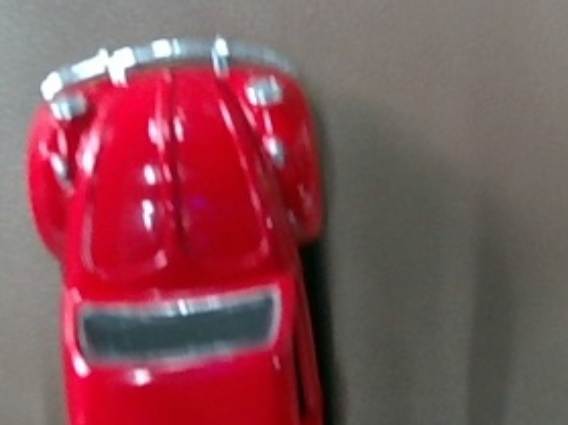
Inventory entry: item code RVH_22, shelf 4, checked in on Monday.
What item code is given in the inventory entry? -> RVH_22
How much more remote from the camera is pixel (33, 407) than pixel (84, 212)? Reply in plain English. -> Estimated 2.2 cm.
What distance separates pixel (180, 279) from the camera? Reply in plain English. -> It's 11.9 cm away.
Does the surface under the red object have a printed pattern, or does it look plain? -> The brownish-grey surface looks plain, with no printed pattern.
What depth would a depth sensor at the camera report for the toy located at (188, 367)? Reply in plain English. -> 12.0 cm from the camera.
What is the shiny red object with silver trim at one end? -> It is a toy car with a rounded, Beetle-like shape.
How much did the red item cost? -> Can't tell from the photo.
